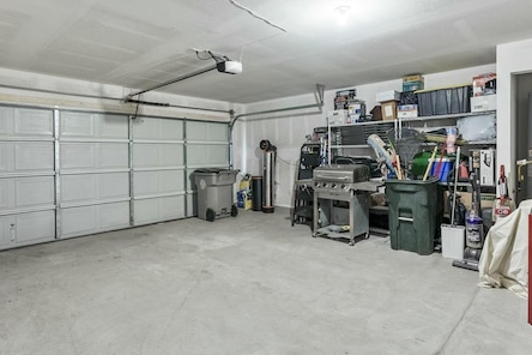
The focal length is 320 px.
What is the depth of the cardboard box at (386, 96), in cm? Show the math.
Endpoints: (375, 97), (400, 95)
Physical span: about 39.9 cm
Span in the image = sqrt((400 - 375)^2 + (97 - 95)^2) = 25 px
Depth = focal length * physical span / span in the image = 320 * 39.9 / 25 = 510.7 cm
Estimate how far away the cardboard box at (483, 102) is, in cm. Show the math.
Endpoints: (470, 104), (496, 101)
Physical span: about 33.9 cm
Span in the image = sqrt((496 - 470)^2 + (104 - 101)^2) = 26 px
Depth = focal length * physical span / span in the image = 320 * 33.9 / 26 = 417.2 cm
